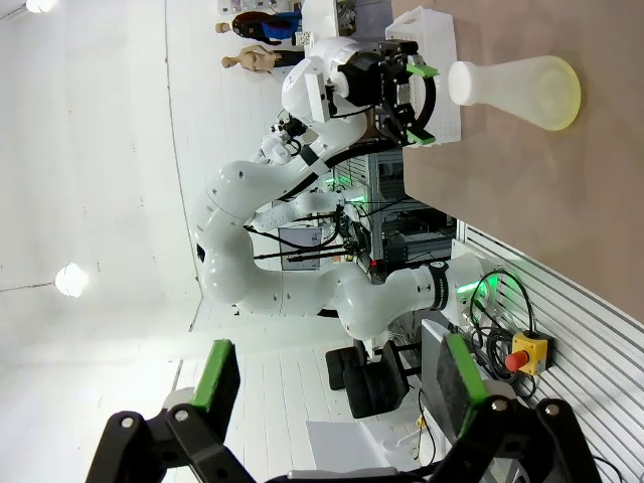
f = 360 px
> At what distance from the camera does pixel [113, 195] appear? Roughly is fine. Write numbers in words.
three hundred sixty-seven centimetres
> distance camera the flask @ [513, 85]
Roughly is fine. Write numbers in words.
thirty-four centimetres
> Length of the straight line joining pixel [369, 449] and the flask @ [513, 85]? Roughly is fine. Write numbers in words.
one hundred thirty centimetres
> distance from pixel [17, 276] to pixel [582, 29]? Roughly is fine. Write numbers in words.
five hundred forty-three centimetres
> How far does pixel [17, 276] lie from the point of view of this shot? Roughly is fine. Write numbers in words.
three hundred fifty-five centimetres
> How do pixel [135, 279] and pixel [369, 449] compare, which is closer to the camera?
pixel [369, 449]
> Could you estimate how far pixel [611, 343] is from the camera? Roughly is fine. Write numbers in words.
forty-seven centimetres
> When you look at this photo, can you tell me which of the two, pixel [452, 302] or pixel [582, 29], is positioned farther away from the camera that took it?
pixel [452, 302]
